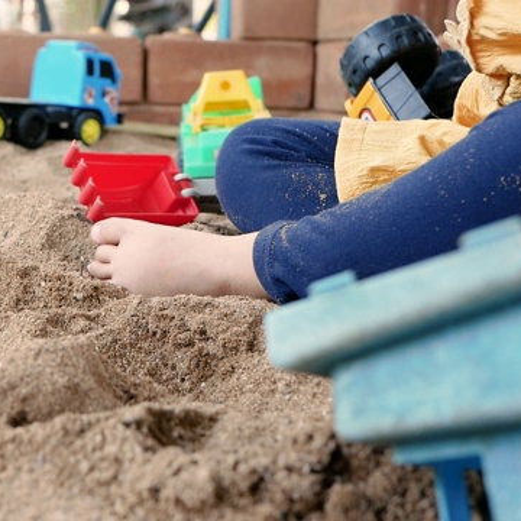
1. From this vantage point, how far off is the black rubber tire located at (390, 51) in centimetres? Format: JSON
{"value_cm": 111.8}
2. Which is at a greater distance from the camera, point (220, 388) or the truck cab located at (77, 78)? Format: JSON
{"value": "truck cab located at (77, 78)"}
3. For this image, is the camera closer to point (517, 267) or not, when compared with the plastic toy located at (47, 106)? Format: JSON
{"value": true}
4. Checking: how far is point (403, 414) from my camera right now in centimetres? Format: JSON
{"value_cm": 66.4}
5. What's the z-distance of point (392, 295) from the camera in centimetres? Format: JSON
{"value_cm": 65.4}
